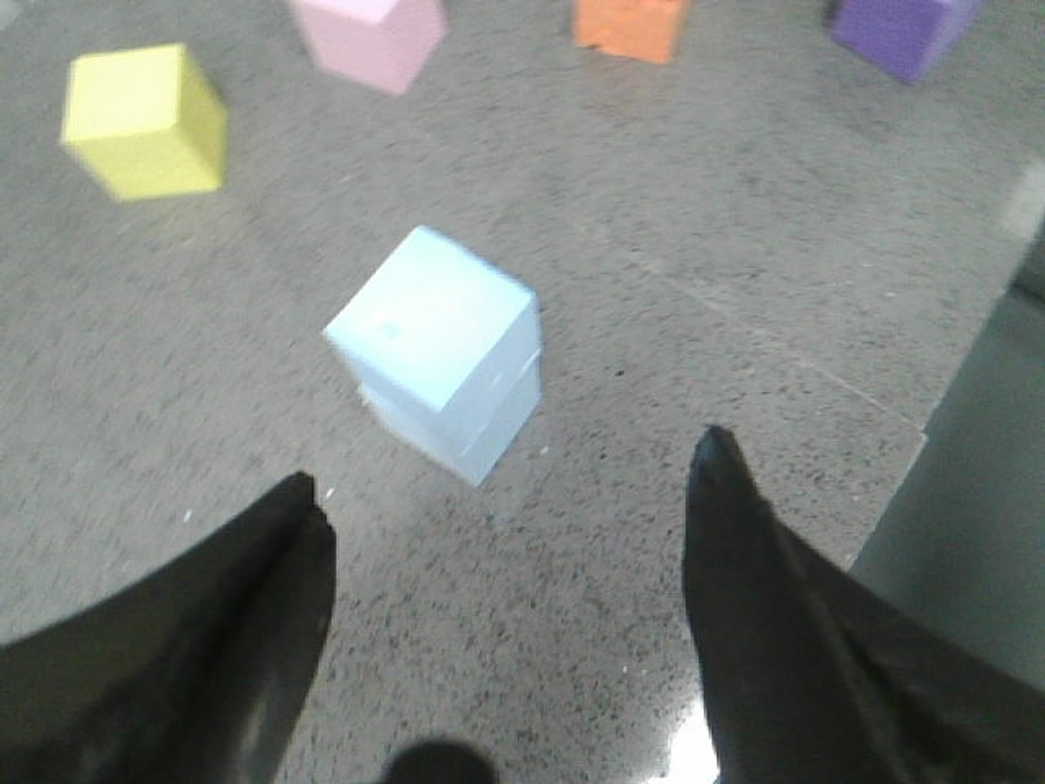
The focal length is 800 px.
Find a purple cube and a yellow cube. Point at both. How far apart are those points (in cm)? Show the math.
Purple cube: pixel (905, 36), depth ~ 46.8 cm
Yellow cube: pixel (142, 126), depth ~ 43.8 cm
Offset across the image ~ 43.2 cm
Depth offset = 46.8 - 43.8 = 3.0 cm
Straight-line distance = sqrt(offset across the image**2 + depth offset**2) = sqrt(43.2**2 + 3.0**2) = 43.3 cm
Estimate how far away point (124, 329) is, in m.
0.46
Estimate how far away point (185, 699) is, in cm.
7.4
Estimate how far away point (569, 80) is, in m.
0.51
